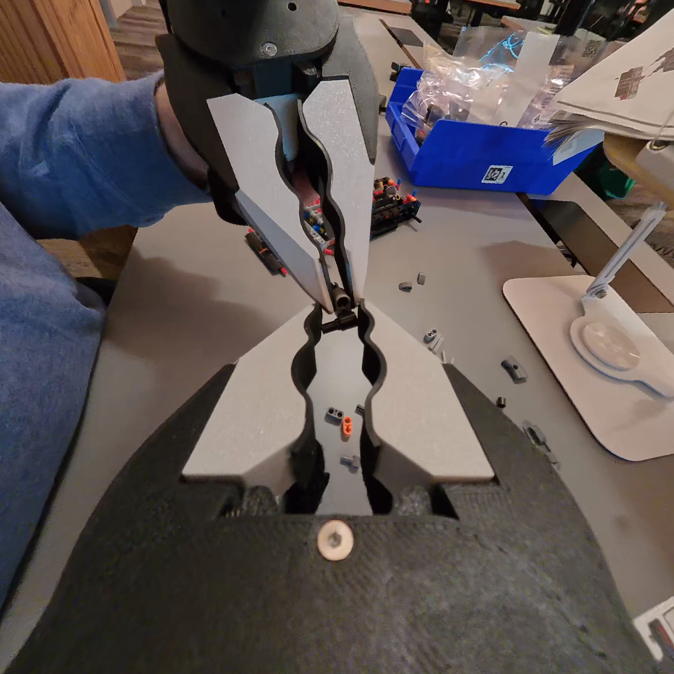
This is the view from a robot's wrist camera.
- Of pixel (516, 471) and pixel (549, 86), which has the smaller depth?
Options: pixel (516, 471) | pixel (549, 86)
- pixel (516, 471)
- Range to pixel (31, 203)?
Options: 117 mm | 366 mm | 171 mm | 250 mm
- 250 mm
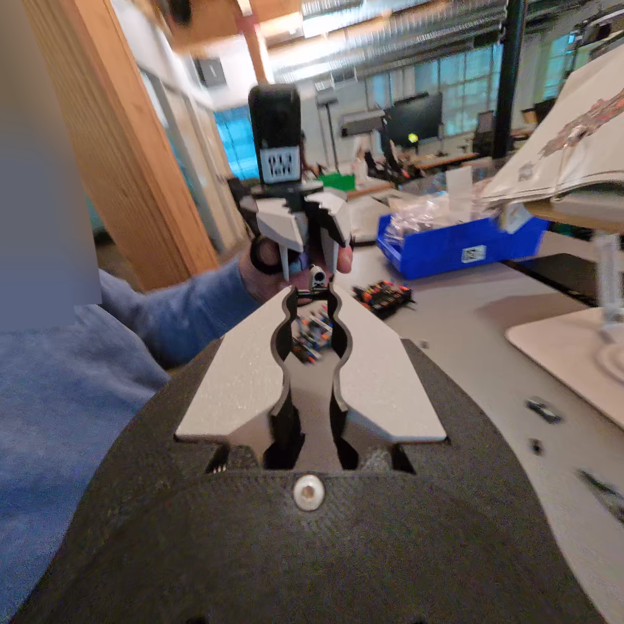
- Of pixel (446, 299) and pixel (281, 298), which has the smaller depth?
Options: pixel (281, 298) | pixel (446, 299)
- pixel (281, 298)
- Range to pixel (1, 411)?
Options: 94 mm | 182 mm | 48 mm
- 182 mm
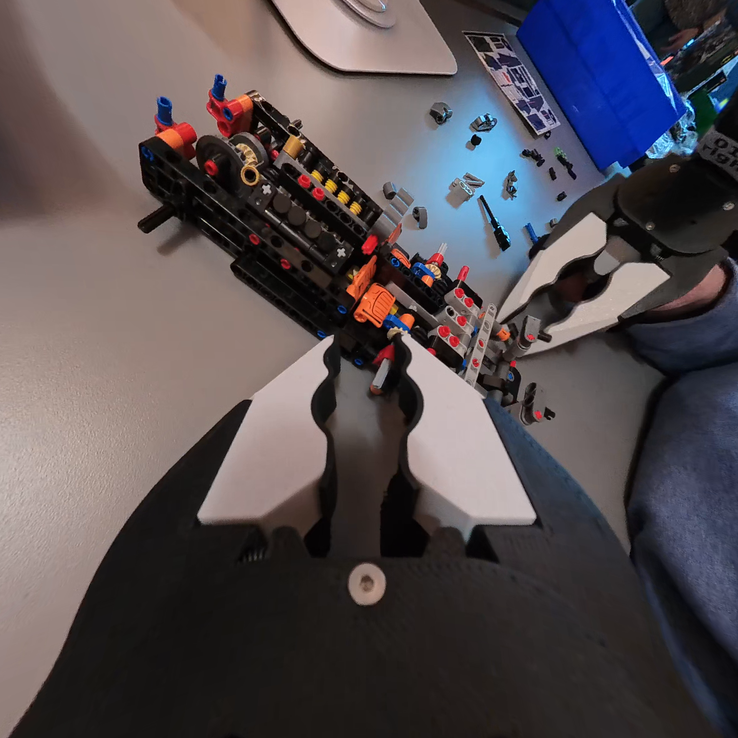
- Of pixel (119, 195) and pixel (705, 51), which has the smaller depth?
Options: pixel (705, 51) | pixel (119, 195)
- pixel (119, 195)
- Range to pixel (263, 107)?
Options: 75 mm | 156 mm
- 156 mm
